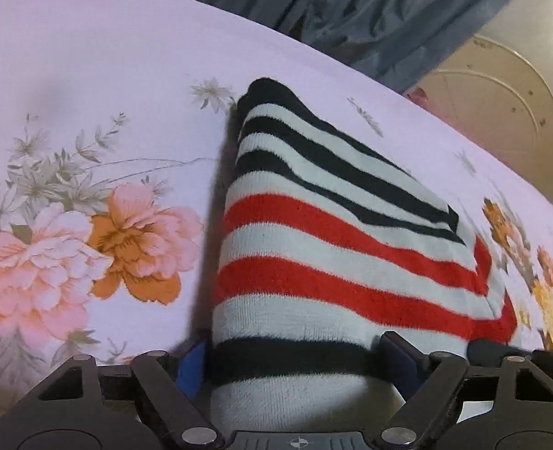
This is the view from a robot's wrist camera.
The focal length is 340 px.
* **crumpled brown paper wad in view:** no
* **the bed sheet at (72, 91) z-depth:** 0.187 metres
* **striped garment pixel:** (335, 232)
